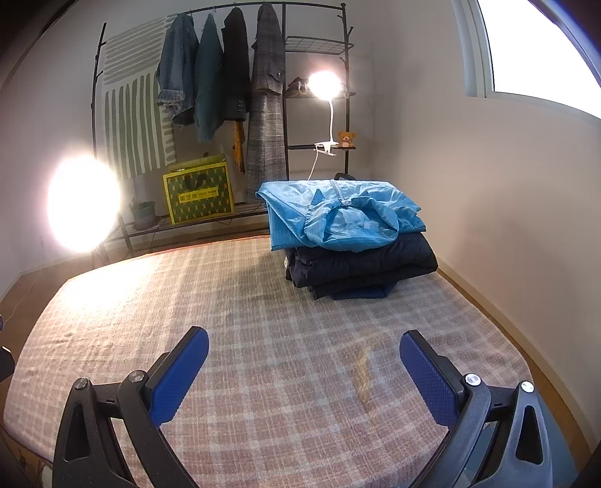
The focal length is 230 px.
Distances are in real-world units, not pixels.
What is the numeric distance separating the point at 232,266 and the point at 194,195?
72.7 cm

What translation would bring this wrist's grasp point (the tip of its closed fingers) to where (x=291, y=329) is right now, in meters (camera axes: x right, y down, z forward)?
(-0.018, 0.073, 0.224)

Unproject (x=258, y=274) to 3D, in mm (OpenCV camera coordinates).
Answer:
(-92, 32, 483)

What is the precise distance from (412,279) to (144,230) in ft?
4.19

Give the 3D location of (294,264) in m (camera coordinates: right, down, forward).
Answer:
(-0.014, 0.010, 0.404)

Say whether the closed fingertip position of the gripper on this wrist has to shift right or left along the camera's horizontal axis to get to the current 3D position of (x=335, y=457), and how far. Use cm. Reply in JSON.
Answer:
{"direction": "right", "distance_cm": 3.5}

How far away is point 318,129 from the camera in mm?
1288

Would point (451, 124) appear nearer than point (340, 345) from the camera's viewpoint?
No

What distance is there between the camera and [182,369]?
0.07 meters

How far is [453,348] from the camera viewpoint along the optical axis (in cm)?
29.6

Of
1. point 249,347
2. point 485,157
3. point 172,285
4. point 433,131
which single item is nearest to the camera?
point 249,347

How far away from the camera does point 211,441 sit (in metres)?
0.19

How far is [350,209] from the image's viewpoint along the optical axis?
432mm

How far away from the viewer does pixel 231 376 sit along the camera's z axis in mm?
276

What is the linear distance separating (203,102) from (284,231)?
2.557 feet

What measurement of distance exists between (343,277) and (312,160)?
4.194ft

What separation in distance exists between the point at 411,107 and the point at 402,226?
41.45 inches

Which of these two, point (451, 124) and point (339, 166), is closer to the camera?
point (451, 124)

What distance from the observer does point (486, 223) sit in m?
0.73

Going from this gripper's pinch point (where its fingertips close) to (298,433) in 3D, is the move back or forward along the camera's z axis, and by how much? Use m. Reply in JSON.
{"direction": "forward", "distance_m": 0.081}

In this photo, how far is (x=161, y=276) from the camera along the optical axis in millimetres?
475

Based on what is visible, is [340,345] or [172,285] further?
[172,285]

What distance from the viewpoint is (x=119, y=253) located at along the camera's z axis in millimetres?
1095

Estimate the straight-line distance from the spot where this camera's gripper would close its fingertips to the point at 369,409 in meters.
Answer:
0.20

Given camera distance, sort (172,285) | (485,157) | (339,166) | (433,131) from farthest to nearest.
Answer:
(339,166), (433,131), (485,157), (172,285)

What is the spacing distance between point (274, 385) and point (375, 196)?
423 mm

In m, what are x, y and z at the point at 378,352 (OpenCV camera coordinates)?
(0.110, 0.136, 0.307)
